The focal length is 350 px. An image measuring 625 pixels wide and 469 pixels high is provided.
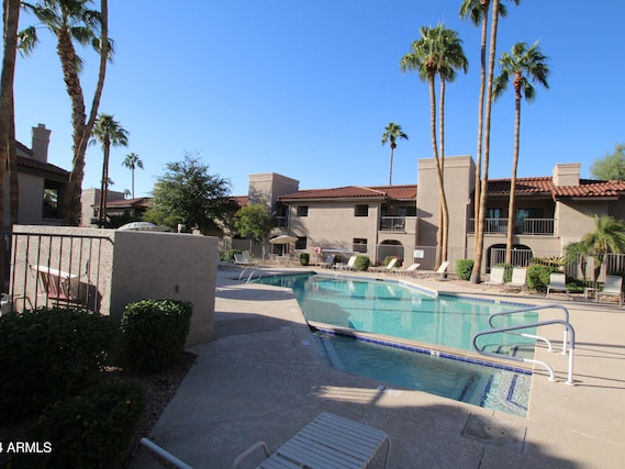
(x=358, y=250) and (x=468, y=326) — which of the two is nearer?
(x=468, y=326)

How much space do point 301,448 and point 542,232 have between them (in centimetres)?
2448

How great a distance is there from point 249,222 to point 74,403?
2607 centimetres

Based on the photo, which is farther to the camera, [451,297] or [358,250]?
[358,250]

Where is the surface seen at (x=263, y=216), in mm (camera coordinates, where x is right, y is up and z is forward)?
(-4049, 1440, 28967)

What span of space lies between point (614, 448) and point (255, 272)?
57.2 ft

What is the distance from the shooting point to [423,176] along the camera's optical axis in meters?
25.1

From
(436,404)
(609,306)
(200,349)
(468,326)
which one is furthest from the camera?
(609,306)

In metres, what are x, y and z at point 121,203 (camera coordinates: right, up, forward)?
(-20.78, 3.34, 38.79)

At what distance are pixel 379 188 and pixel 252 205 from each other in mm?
11652

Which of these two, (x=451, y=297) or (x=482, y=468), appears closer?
(x=482, y=468)

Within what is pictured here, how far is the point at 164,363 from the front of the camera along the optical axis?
459cm

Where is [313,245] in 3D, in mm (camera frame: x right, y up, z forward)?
(119, -935, 29434)

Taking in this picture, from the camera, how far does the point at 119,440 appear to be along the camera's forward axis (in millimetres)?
2602

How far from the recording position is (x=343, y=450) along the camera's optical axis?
2.54 metres

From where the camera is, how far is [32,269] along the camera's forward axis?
6.54 m

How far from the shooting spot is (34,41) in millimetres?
14428

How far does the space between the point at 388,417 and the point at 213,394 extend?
2020mm

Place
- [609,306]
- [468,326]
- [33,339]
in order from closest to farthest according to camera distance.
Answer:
1. [33,339]
2. [468,326]
3. [609,306]

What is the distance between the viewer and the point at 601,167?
132ft

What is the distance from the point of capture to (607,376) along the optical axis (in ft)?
16.9

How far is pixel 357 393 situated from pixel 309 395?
1.97ft

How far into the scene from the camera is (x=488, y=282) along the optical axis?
53.1ft
